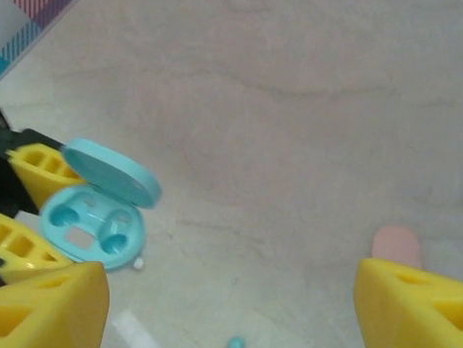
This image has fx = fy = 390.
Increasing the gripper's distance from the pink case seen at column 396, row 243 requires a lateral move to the left.
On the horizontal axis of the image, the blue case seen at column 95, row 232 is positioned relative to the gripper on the left.
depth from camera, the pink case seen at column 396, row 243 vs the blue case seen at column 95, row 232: farther
